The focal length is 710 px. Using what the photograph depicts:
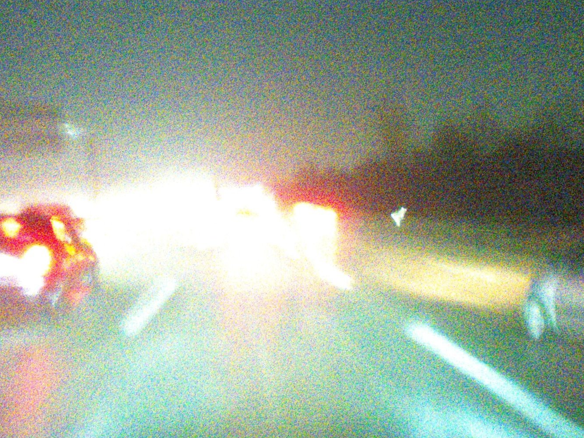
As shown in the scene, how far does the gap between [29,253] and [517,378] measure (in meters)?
5.33

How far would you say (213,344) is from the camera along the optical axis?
26.9 feet

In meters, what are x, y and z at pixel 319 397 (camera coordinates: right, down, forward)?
(0.23, 1.42, 5.93)

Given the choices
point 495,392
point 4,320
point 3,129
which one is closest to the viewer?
point 495,392

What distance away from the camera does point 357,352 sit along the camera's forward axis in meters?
7.75

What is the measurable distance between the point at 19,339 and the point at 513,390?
5.27 m

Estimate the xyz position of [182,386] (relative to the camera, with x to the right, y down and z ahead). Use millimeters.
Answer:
(-973, 1413, 6271)

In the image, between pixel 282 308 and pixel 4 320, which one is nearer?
pixel 4 320

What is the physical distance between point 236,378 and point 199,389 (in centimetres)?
48

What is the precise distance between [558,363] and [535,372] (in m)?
0.54

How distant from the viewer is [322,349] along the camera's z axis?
7.95 meters

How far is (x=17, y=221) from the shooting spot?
8.15m

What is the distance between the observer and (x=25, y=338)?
25.9 feet

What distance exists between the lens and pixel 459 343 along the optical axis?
845 cm

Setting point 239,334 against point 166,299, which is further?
point 166,299

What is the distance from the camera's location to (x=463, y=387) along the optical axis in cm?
639

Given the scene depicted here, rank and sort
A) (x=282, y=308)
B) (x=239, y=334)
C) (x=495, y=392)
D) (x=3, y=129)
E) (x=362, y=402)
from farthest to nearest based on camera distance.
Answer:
(x=3, y=129), (x=282, y=308), (x=239, y=334), (x=495, y=392), (x=362, y=402)

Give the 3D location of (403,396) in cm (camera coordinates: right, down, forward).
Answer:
(94, 143, 609)

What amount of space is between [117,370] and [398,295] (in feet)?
23.0

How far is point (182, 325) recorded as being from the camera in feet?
31.1

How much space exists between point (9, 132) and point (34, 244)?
167 ft

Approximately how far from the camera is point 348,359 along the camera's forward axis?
7435 millimetres

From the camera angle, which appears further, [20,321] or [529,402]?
[20,321]
